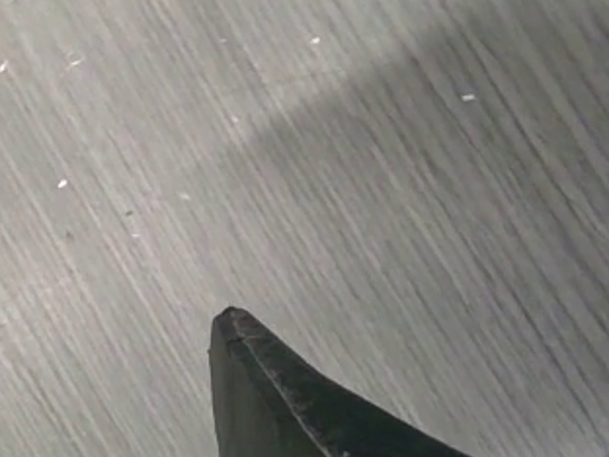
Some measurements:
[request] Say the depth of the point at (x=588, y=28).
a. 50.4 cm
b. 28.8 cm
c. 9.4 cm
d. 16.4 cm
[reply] d
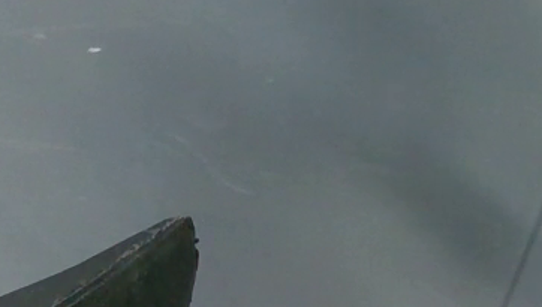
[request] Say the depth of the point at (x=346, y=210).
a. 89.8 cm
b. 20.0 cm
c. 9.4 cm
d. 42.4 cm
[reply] b
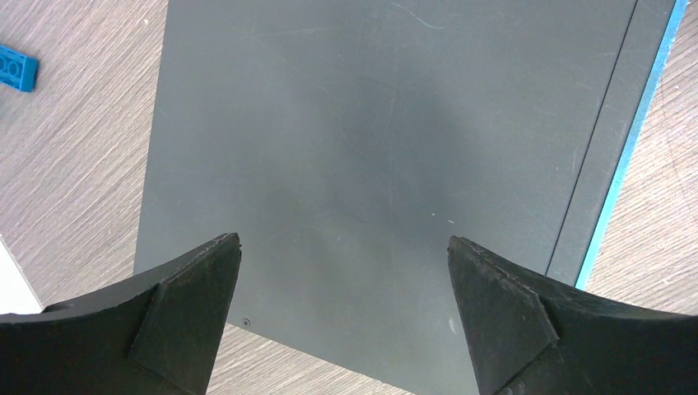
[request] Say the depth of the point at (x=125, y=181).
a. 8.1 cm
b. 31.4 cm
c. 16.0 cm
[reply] b
